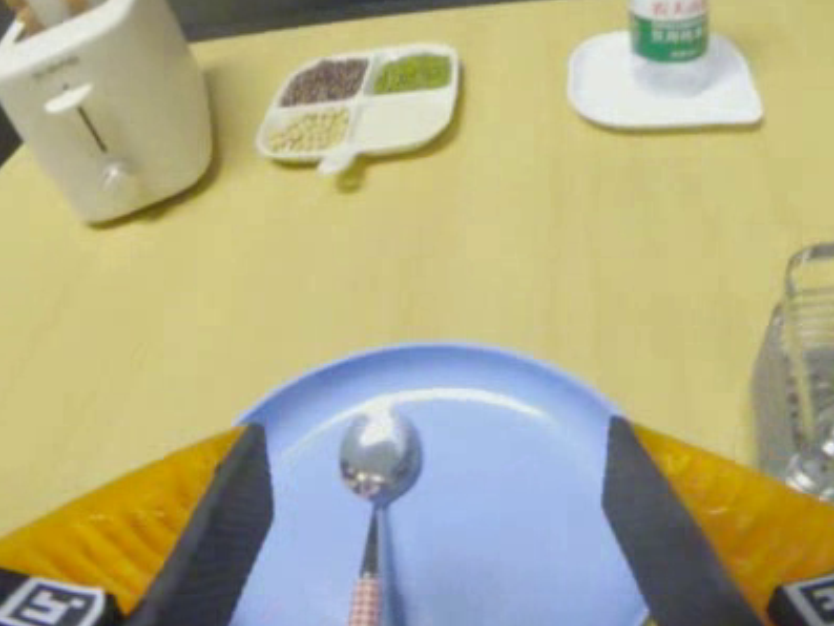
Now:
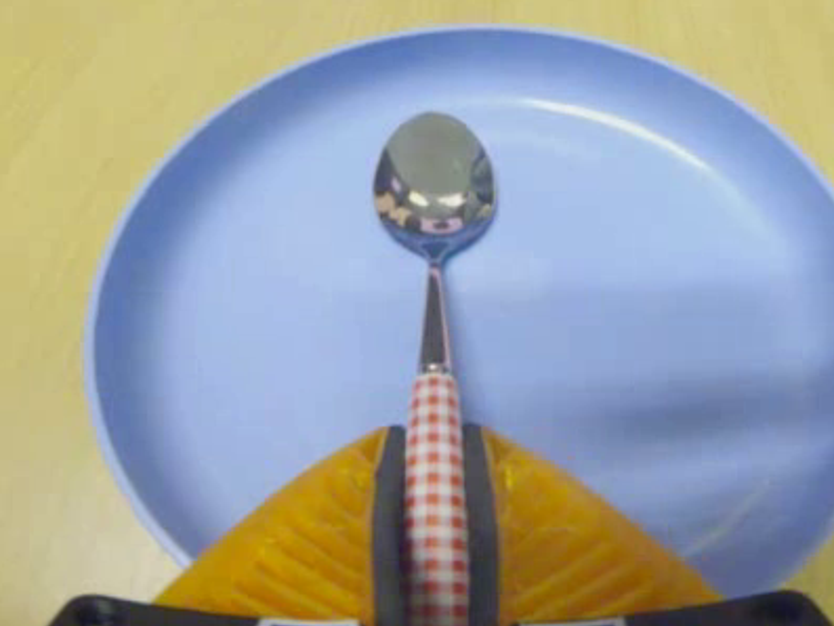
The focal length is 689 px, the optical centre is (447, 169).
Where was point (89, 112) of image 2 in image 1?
[162, 401]
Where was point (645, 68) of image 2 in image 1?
[540, 363]
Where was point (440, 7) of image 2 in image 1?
[407, 292]
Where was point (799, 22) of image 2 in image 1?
[706, 254]
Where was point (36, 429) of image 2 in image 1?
hidden
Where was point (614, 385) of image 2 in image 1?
[512, 592]
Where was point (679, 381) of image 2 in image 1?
[556, 588]
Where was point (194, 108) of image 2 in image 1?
[236, 398]
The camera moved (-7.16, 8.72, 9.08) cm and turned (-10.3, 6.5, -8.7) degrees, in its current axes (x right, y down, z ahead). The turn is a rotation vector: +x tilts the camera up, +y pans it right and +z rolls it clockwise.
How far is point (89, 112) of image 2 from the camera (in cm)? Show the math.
Match in image 1: (162, 401)
Lens distortion: too large to triangulate
Depth ≈ 25.8 cm
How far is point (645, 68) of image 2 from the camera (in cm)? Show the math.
Match in image 1: (540, 363)
Lens distortion: too large to triangulate
Depth ≈ 22.3 cm
